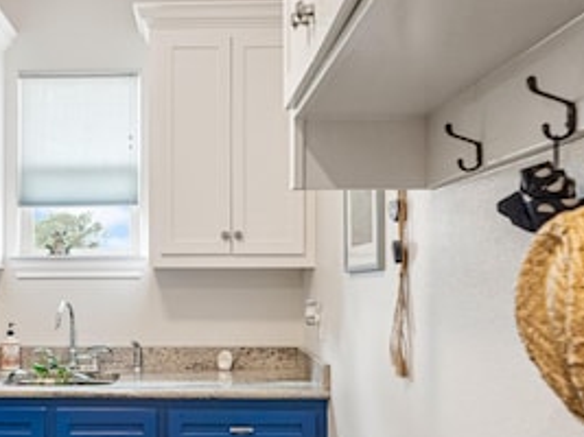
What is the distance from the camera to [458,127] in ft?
4.53

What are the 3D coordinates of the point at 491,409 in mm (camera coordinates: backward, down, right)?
(-1343, 319, 322)

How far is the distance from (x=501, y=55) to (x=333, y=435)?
213 centimetres

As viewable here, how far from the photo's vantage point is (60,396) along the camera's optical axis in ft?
9.51

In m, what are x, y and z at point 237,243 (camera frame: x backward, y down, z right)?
(-3.40, 0.11, -0.24)

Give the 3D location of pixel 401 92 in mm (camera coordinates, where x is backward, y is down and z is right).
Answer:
(-1338, -203, 171)

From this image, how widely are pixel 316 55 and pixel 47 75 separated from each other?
2.86 m

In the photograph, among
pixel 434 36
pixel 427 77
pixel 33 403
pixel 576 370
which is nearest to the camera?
pixel 576 370

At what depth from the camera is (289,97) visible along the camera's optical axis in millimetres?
1452

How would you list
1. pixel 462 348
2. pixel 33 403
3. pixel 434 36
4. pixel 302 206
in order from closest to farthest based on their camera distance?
pixel 434 36
pixel 462 348
pixel 33 403
pixel 302 206

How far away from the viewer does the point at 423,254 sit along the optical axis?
1761 mm

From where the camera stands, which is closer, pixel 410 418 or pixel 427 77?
pixel 427 77

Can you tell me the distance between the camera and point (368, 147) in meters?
1.57

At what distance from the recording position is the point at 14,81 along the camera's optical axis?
143 inches

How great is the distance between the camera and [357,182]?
1.56 m

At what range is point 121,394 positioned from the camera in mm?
2936

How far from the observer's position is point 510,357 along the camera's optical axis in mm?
1264

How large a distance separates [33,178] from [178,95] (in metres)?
0.85

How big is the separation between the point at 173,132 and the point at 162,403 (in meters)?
1.17

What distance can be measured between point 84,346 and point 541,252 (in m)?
3.22

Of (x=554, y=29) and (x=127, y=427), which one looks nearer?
(x=554, y=29)

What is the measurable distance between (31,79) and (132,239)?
2.99 ft

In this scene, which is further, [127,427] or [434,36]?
[127,427]
